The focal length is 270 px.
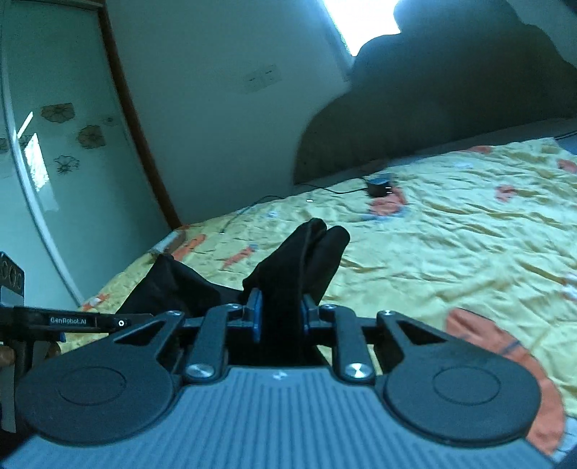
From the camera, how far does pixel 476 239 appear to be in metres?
0.309

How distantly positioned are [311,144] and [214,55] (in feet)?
2.267

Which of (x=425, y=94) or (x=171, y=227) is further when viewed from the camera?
(x=171, y=227)

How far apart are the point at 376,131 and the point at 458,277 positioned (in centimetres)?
97.3

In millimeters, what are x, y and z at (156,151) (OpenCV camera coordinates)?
(-702, -436, 1393)

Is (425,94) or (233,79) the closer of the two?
(425,94)

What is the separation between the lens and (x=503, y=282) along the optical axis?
0.220 m

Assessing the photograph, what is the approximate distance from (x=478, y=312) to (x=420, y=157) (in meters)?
0.974

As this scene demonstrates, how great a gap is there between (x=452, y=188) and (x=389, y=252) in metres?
0.265

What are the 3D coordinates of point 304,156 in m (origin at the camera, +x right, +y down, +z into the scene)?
(0.119, -0.329, 1.205)

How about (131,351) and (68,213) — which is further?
(68,213)

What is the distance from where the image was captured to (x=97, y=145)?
42.55 inches

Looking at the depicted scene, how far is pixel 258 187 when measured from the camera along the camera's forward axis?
1.345 metres

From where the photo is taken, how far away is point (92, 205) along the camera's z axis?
100.5 cm

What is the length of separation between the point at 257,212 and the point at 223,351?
822 mm

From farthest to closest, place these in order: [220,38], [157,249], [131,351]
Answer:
[220,38], [157,249], [131,351]

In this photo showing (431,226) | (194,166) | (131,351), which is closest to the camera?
(131,351)

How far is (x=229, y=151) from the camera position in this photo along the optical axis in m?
1.311

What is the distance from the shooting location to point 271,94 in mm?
1162

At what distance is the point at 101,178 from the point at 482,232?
141.4cm

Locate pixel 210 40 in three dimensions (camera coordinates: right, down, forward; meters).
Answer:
(-0.351, -0.959, 1.103)

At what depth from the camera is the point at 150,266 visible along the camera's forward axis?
0.748 m

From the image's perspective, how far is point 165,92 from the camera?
125.1 cm
